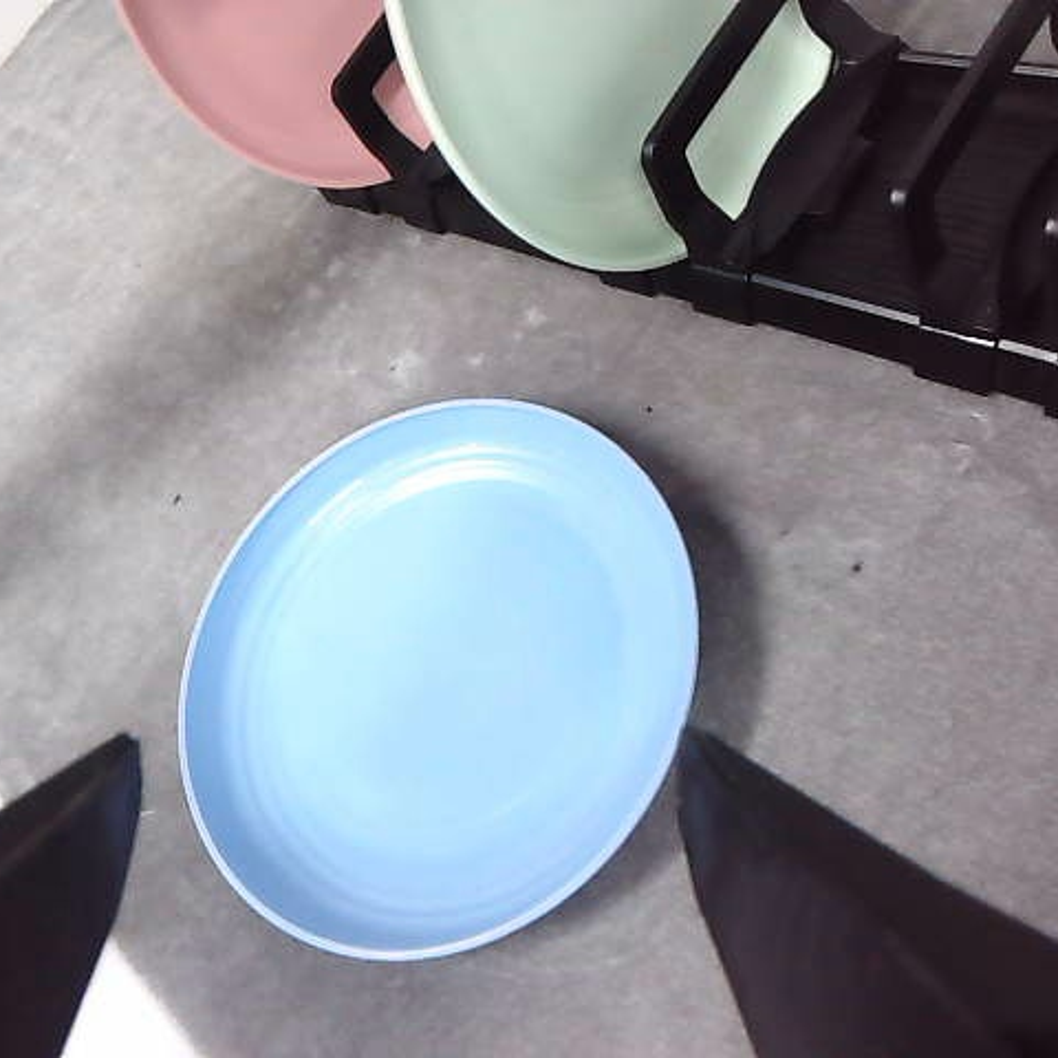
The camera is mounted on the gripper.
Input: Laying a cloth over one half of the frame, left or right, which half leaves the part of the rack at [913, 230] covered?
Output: right
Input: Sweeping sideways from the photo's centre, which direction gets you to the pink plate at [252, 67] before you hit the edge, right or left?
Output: left
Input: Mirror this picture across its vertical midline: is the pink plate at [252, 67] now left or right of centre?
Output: right
